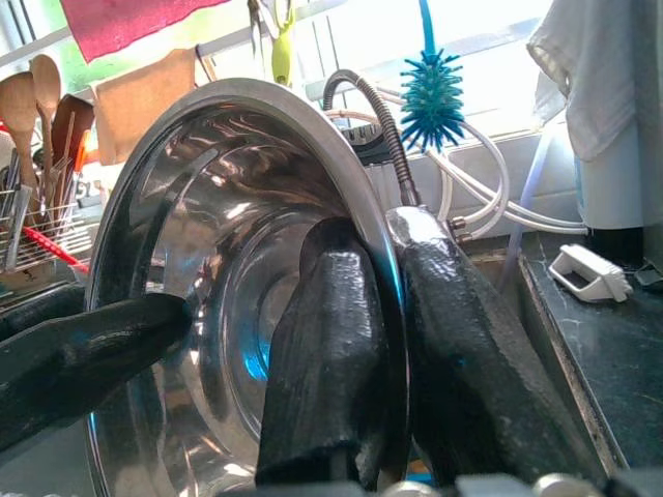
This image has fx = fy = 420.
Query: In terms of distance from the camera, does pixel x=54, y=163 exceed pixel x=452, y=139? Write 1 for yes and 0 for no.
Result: 1
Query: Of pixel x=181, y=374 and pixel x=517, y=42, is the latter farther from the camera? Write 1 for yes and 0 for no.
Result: 1
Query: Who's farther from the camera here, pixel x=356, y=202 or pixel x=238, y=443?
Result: I'd go with pixel x=238, y=443.
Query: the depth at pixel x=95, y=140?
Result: Close to 28.2 in.
